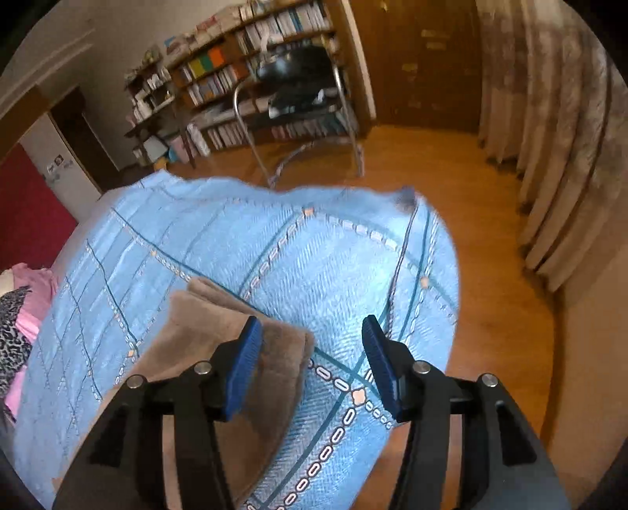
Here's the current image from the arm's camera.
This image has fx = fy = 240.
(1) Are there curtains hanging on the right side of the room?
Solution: Yes, there are.
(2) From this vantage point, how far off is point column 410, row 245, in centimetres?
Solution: Roughly 21.2 cm
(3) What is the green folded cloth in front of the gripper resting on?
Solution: The folded cloth is brown rather than green, and it rests on a light blue patterned bedcover.
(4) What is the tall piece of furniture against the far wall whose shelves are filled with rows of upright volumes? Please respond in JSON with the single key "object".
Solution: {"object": "bookcase"}
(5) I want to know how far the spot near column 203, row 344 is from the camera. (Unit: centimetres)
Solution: Roughly 15.5 cm
